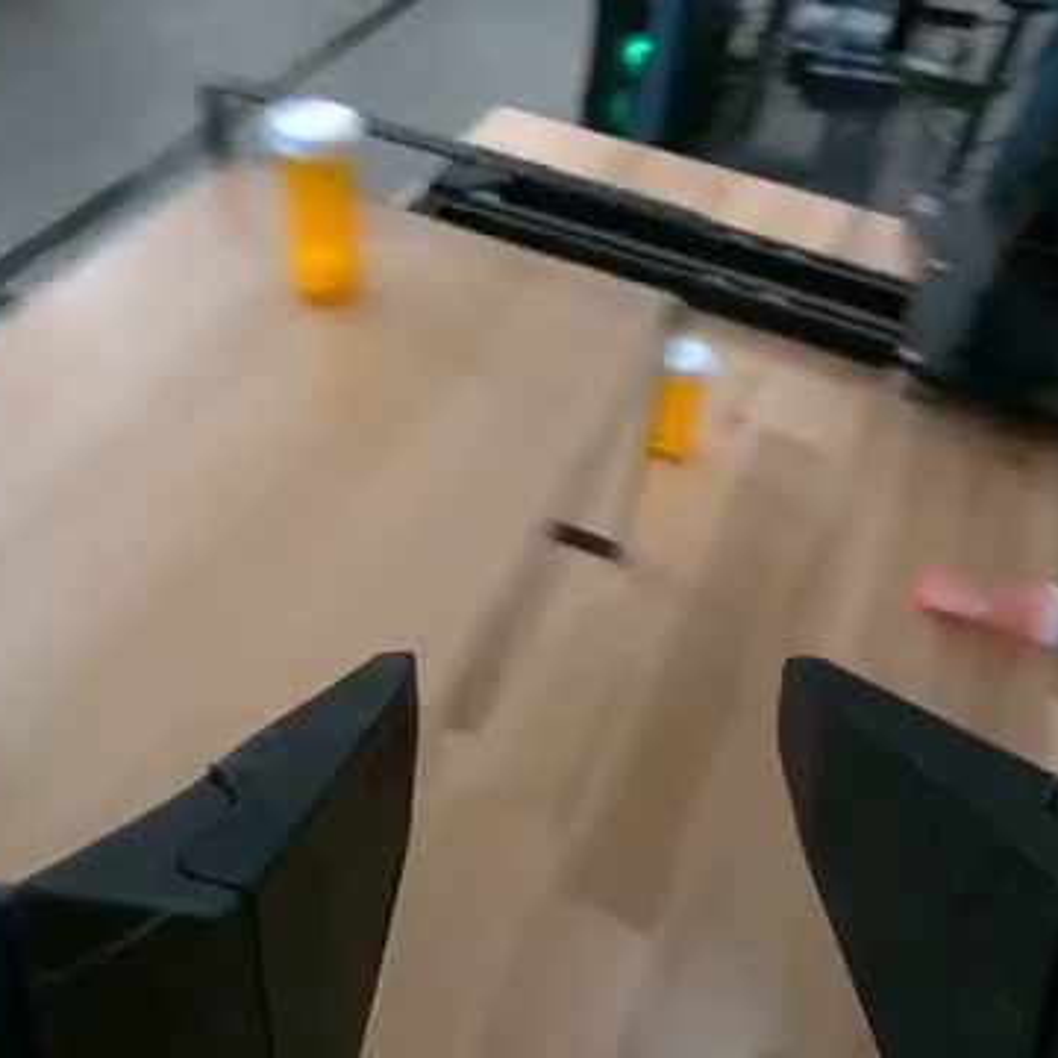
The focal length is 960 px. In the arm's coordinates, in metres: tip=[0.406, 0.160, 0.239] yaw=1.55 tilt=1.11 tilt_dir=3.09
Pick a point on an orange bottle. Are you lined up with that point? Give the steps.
Orange bottle: at (310, 127)
Going straight down, the gripper lands at: (543, 1018)
Error right in the image ~ -0.077 m
Error up in the image ~ 0.232 m
Image right, in the arm's axes = (cos(yaw), sin(yaw)) = (cos(1.55), sin(1.55)) = (0.021, 1.000)
Image up, in the arm's axes = (-sin(yaw), cos(yaw)) = (-1.000, 0.021)
Move = error right * image right + error up * image up = -0.077 * (0.021, 1.000) + 0.232 * (-1.000, 0.021) = (-0.234, -0.072) m
New position = tip + move = (0.406, 0.160) + (-0.234, -0.072) = (0.172, 0.088) m
Length of the move = sqrt((-0.234)**2 + (-0.072)**2) = 0.245 m
Lined up (within 0.02 m)? 0.245 >= 0.02, so no
